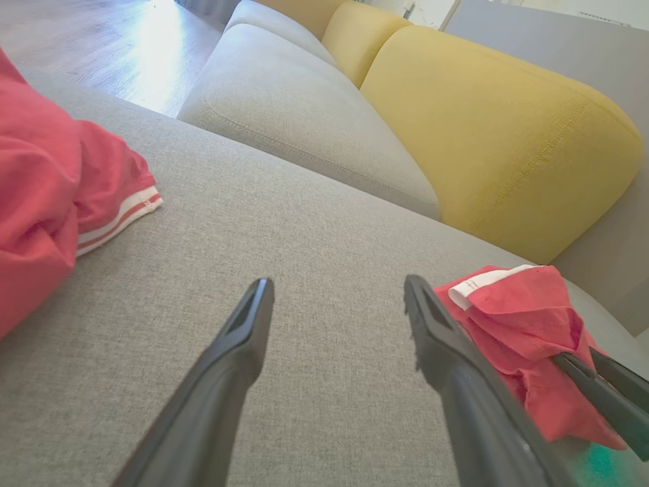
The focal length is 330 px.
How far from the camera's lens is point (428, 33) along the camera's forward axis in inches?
46.72

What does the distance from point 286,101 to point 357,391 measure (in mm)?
612

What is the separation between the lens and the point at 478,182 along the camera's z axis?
0.723 metres

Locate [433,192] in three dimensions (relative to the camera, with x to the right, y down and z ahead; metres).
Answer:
(0.259, -0.121, 0.781)

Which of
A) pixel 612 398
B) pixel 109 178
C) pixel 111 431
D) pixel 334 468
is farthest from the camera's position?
pixel 612 398

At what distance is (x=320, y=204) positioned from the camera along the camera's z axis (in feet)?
1.142

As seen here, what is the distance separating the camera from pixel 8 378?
12.8 centimetres

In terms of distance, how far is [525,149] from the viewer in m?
0.646

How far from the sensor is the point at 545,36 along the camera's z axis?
3.507 ft

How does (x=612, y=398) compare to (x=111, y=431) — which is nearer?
(x=111, y=431)

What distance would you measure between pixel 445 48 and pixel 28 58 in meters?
1.341

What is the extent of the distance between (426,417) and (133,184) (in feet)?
0.790

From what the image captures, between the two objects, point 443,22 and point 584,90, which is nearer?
point 584,90

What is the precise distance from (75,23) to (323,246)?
1916mm

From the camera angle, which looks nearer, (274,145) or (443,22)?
(274,145)

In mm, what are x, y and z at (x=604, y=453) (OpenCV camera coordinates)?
(237, 178, 252)

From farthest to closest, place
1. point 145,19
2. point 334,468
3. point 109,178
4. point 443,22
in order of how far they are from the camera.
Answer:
point 145,19 > point 443,22 > point 109,178 > point 334,468

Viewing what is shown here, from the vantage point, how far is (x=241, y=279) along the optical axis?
21.7cm

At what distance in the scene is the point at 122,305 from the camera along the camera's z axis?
0.558 feet

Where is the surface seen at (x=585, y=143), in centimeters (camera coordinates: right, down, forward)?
(50.5, -19.4, 61.4)

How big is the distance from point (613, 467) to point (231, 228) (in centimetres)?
36.7

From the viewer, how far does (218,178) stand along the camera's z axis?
301mm

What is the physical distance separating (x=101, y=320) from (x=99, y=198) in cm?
6.3
